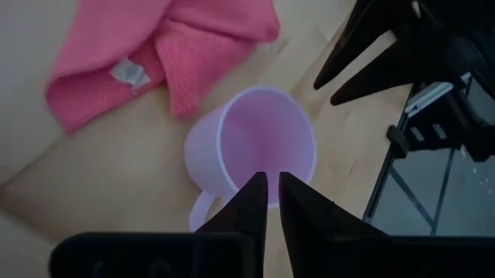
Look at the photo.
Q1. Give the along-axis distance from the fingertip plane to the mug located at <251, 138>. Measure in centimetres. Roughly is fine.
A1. 14

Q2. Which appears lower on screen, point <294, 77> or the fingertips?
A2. the fingertips

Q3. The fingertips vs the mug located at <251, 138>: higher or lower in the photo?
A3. lower

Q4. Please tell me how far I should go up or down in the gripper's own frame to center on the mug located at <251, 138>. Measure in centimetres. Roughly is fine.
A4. 3 down

